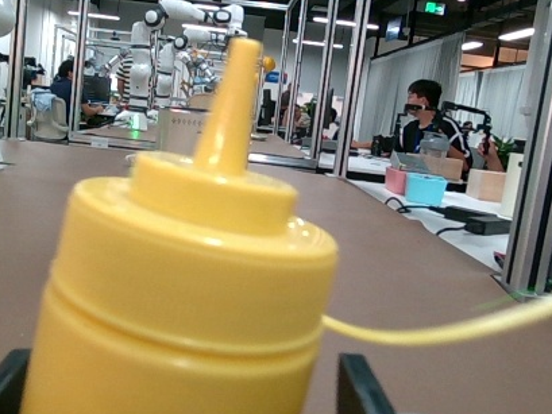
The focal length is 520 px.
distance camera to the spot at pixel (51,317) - 0.108 metres
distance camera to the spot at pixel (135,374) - 0.100 metres
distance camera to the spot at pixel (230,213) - 0.105 metres
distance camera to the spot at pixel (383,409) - 0.123 metres
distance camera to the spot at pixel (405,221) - 1.120 metres
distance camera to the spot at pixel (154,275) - 0.099 metres
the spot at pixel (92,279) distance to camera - 0.102 metres
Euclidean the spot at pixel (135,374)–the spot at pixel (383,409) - 0.058 metres
